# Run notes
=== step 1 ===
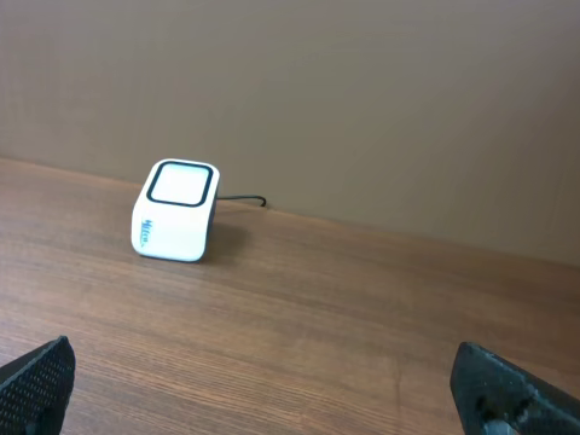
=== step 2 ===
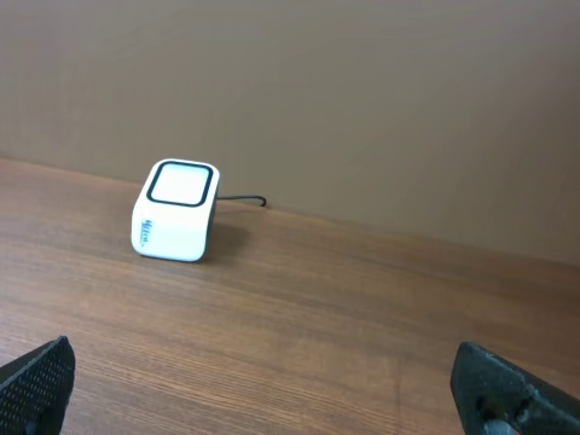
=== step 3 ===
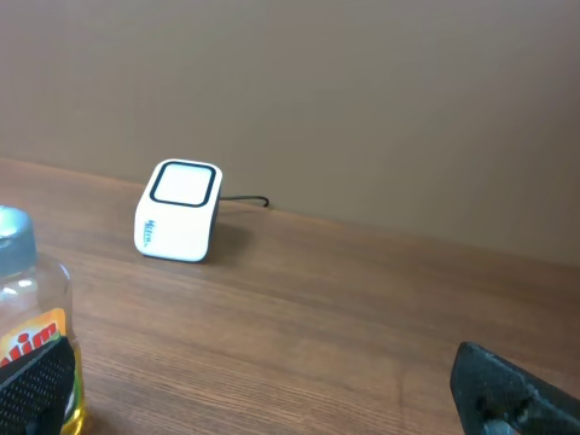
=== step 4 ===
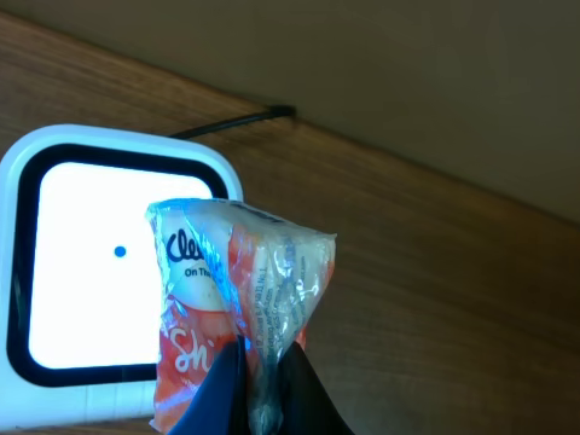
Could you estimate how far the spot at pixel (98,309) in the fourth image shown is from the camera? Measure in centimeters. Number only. 14.0
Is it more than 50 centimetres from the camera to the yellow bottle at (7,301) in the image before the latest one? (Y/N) N
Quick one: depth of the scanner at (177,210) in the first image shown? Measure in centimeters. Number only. 45.0
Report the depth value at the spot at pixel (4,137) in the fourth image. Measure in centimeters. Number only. 20.1
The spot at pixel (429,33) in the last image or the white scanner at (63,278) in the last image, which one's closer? white scanner at (63,278) in the last image
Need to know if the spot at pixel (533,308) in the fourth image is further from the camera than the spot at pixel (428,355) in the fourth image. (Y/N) Y
